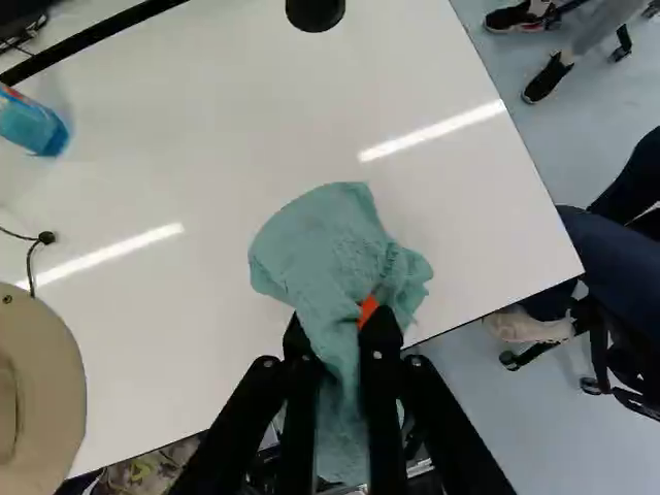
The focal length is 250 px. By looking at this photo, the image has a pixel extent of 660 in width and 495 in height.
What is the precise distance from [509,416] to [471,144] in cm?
122.9

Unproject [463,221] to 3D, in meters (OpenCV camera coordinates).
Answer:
(0.167, -0.048, 0.329)

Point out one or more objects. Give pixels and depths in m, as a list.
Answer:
- bunched green towel (328,241): 0.121 m

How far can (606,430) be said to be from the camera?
1.023 meters

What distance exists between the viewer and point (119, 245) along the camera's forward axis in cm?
33.7

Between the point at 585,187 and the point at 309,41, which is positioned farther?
the point at 585,187

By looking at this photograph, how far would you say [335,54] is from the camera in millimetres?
354

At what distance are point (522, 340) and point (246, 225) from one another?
1.078 m

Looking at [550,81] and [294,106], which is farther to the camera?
[550,81]

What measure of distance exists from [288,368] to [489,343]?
1.217 meters

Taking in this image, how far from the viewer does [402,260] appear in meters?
0.138

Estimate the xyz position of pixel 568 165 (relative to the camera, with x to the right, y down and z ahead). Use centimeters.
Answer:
(108.3, -42.9, 113.1)

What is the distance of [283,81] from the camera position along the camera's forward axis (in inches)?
13.88

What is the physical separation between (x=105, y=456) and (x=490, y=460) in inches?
18.45

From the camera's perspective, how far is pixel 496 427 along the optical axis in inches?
40.92

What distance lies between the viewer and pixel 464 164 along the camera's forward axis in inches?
13.21

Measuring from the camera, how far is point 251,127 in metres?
0.348

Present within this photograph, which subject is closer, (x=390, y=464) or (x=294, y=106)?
(x=390, y=464)
